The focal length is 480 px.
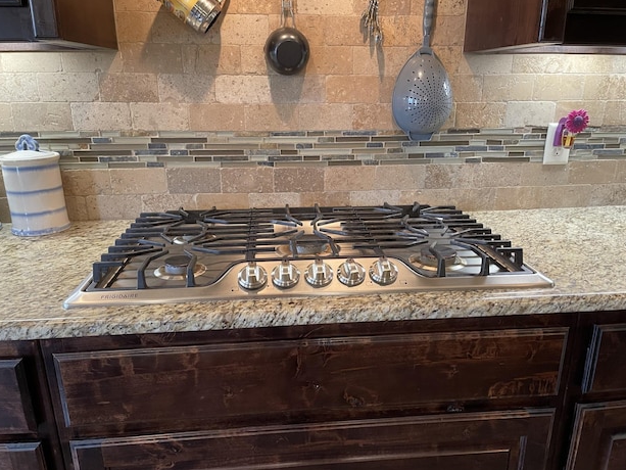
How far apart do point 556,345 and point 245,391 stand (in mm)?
628

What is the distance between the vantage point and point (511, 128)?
4.83 feet

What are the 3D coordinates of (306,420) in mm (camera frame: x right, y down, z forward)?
(-12, 374, 970)

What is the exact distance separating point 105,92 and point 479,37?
103 cm

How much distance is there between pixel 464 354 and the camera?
96 centimetres

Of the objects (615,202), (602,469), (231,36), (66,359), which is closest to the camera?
(66,359)

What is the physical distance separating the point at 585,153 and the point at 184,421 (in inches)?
55.5

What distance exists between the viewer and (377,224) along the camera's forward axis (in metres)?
1.28

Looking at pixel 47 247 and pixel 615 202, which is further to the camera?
pixel 615 202

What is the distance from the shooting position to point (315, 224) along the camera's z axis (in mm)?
1282

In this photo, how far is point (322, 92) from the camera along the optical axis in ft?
4.55

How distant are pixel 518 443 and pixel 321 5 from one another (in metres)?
1.19

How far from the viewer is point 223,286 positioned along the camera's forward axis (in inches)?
37.1

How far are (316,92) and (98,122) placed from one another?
0.61 m

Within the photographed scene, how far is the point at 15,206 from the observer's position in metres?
1.26

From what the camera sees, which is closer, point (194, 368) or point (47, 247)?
point (194, 368)

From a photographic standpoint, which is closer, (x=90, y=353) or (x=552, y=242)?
(x=90, y=353)

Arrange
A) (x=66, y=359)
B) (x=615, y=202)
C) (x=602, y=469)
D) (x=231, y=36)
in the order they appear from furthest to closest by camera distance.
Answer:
(x=615, y=202), (x=231, y=36), (x=602, y=469), (x=66, y=359)

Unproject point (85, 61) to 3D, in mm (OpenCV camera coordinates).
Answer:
(-613, -466, 1305)

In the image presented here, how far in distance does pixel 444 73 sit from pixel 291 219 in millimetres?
588

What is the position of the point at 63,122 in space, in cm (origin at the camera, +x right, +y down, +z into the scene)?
(-69, -31, 134)

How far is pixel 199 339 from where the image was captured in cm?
90

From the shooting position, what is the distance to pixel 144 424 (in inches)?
36.7
